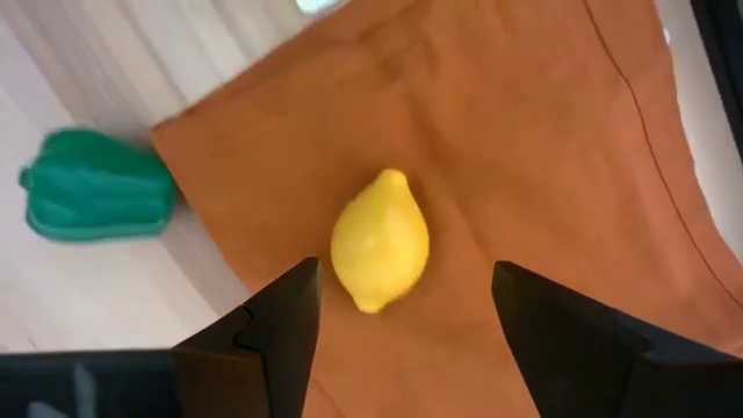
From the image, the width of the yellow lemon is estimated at 48 millimetres.
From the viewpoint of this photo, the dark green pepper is 153 millimetres away.
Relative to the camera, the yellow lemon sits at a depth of 161 millimetres.
